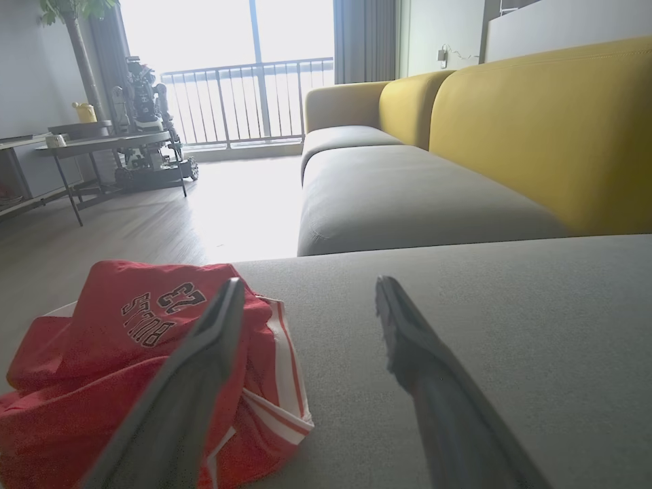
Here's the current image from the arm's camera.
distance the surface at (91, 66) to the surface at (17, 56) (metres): 0.62
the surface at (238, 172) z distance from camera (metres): 2.72
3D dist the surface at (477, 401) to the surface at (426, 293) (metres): 0.33
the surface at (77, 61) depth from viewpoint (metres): 2.30
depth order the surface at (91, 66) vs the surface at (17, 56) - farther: surface at (91, 66)
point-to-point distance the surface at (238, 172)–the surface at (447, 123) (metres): 1.88
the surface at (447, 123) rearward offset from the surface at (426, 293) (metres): 0.90
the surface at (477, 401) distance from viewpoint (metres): 0.06
